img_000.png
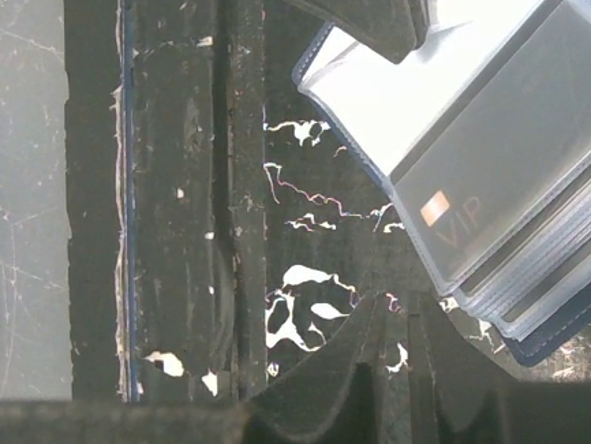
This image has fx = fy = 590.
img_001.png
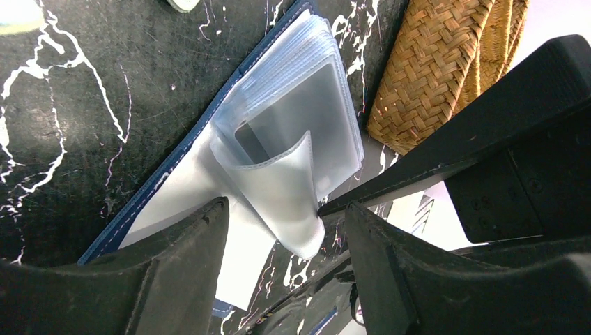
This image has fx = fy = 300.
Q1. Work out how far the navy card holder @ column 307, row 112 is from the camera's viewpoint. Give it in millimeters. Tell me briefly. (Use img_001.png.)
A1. That's 144 mm.

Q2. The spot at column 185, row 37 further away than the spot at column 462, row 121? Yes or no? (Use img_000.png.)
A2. yes

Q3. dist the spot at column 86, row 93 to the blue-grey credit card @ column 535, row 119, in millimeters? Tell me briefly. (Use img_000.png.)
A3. They're about 272 mm apart.

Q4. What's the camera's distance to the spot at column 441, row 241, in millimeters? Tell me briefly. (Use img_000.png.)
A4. It's roughly 191 mm from the lens.

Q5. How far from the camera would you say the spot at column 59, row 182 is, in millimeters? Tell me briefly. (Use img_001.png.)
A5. That's 94 mm.

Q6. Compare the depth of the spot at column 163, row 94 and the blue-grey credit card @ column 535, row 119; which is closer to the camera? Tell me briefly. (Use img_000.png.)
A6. the blue-grey credit card @ column 535, row 119

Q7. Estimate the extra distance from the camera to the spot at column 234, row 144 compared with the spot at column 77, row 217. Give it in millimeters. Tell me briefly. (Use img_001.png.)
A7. 35 mm more distance.

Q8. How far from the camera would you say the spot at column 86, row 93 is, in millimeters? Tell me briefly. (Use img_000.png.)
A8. 362 mm.

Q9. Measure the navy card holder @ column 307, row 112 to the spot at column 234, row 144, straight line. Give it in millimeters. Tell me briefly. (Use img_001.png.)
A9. Approximately 38 mm.

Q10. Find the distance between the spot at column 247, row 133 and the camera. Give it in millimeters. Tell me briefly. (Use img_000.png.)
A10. Looks like 289 mm.

